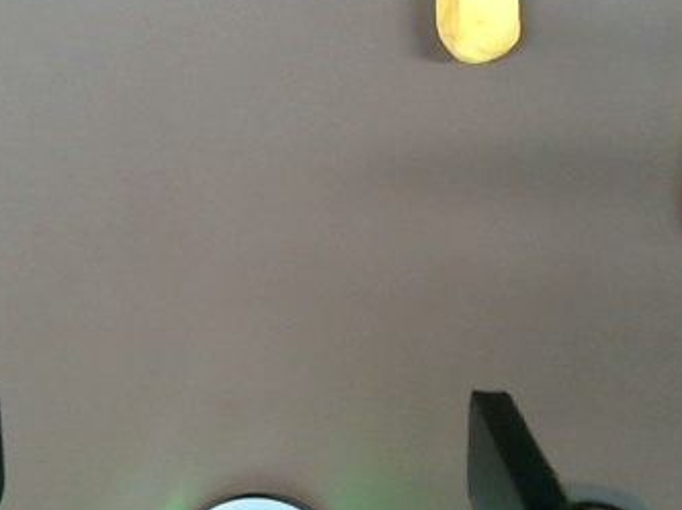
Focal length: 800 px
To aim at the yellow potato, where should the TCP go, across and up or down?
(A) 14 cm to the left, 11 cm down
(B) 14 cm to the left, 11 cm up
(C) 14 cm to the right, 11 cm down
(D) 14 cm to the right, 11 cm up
D

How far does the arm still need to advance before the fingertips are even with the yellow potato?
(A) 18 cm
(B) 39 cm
B

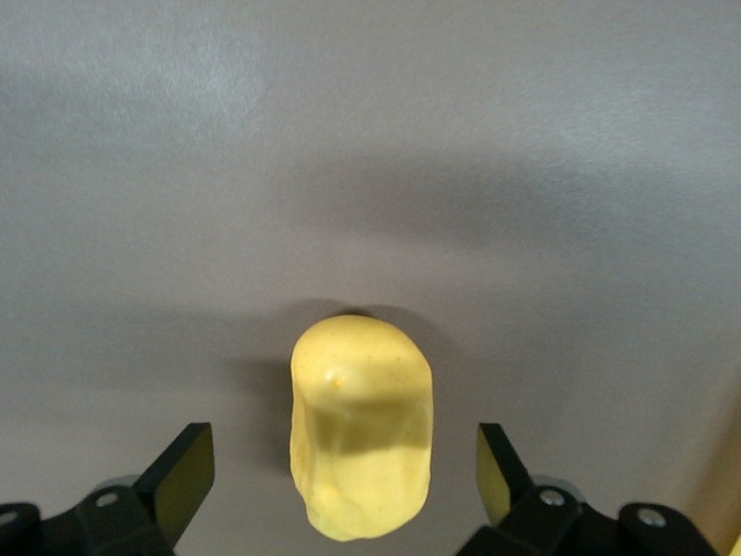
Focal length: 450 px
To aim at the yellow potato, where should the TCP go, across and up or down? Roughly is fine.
1 cm to the right, 2 cm up

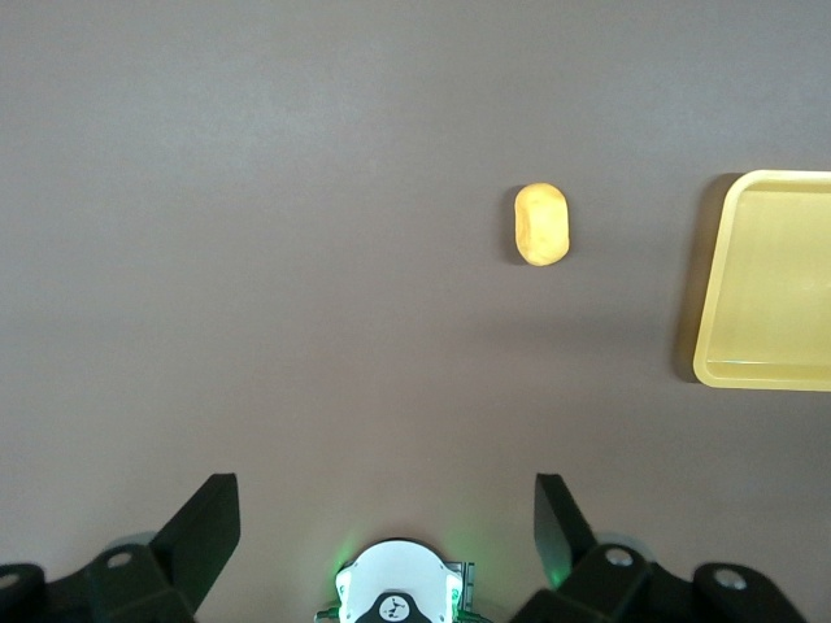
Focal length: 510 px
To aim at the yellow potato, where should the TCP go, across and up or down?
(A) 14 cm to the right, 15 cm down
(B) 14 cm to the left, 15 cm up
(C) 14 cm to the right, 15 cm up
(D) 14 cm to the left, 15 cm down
C

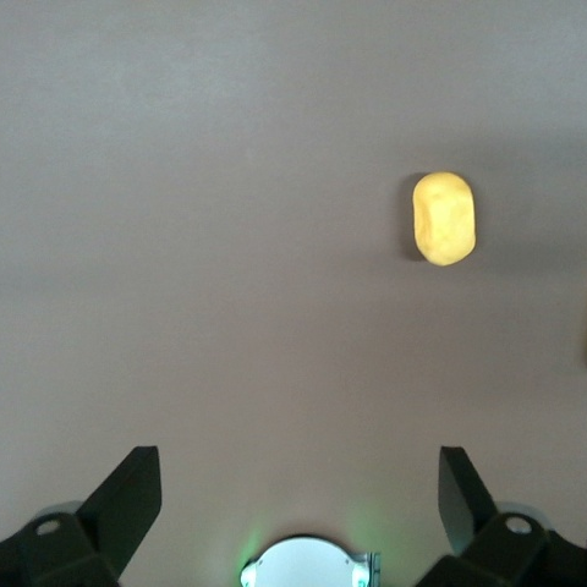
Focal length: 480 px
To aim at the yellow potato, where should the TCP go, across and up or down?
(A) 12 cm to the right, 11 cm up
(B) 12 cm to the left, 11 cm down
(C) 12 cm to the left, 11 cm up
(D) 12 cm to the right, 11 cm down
A

